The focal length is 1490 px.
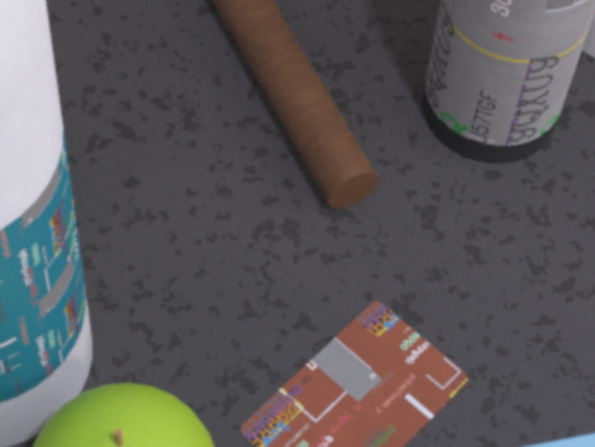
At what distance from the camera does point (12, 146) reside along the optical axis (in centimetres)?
45.3

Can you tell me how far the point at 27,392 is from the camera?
577 millimetres

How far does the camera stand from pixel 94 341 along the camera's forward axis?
0.633 meters

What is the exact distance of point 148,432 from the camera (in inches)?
21.35

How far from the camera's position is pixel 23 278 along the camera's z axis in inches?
20.16
